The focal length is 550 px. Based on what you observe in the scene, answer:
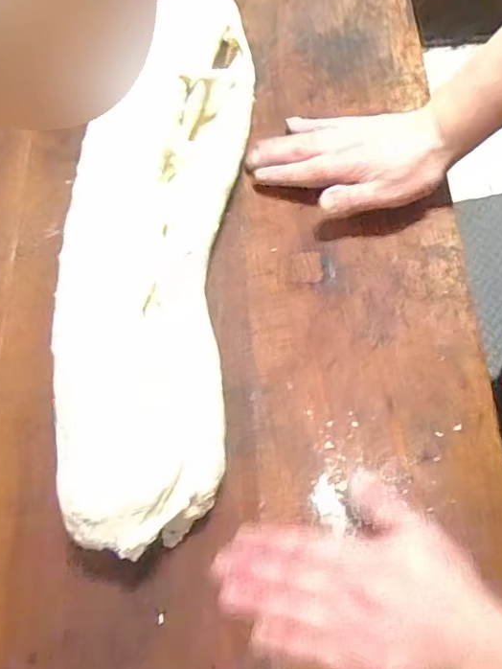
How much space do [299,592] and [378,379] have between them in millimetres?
173

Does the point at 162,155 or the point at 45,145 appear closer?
the point at 162,155

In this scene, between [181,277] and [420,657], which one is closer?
[420,657]

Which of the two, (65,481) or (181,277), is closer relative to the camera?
(65,481)

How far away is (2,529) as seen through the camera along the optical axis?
0.423 metres

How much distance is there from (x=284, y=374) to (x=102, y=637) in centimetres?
23.3

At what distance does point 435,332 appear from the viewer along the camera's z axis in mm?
463

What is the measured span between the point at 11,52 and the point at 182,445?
842mm

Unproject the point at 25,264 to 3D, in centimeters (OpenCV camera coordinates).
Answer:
(-20.6, -6.4, 50.5)

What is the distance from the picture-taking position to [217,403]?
0.413 metres

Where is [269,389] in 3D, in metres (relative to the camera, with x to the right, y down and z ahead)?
(0.016, 0.045, 0.457)

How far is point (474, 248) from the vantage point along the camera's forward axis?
137.8 centimetres

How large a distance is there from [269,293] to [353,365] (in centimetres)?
9.7

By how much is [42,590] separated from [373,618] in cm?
23.6

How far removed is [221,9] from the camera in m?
0.528

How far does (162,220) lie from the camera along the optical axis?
465 millimetres

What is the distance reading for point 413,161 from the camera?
1.472 feet

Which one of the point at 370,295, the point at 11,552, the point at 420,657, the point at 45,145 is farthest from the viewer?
the point at 45,145

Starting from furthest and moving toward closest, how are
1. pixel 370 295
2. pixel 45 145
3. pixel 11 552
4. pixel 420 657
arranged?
pixel 45 145
pixel 370 295
pixel 11 552
pixel 420 657

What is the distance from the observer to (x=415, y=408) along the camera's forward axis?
0.443 metres

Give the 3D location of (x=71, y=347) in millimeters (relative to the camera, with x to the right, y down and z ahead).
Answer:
(-134, 9, 414)

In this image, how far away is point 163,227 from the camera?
463mm

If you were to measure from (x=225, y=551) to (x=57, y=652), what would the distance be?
13.4 cm
